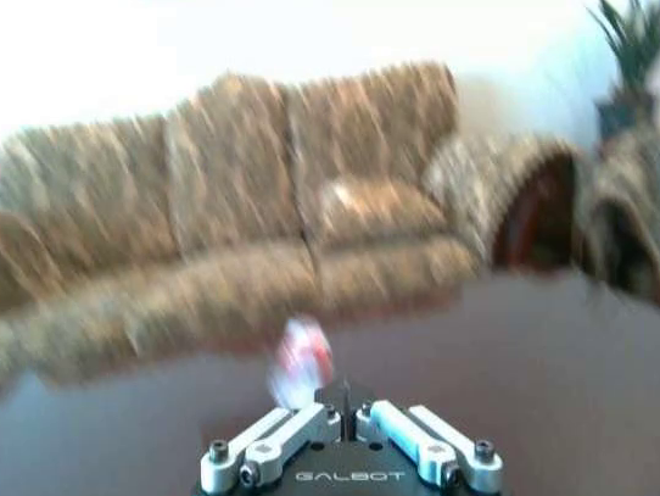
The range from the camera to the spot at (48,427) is 573 millimeters.
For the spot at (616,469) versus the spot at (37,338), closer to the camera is the spot at (616,469).
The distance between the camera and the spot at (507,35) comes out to 2063 millimeters.
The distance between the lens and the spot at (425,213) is 1354 millimeters.
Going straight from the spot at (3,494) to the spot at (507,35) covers 2305 millimeters.
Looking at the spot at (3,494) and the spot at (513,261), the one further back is the spot at (513,261).
